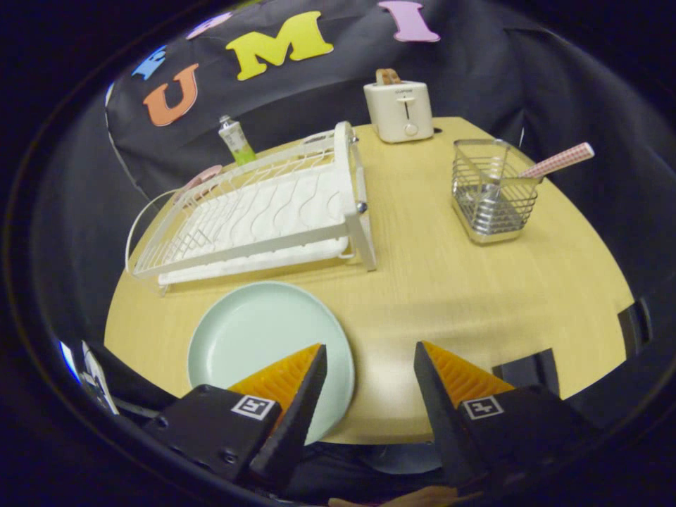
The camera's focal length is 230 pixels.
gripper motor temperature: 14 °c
Which sits further from the lens, the toaster at <399, 109> or the plate at <255, 338>? Use a full sentence.
In this photo, of the plate at <255, 338> and the toaster at <399, 109>, the more distant one is the toaster.

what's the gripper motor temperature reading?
the gripper motor is reading 14 °c.

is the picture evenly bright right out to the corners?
no, the corners are black

Can you tell if the point at <184, 308> is closer to the camera than the rack at <255, 211>?
Yep.

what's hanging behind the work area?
there's a dark cloth backdrop with colourful letters on it.

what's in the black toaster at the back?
the toaster's white, with bread in it

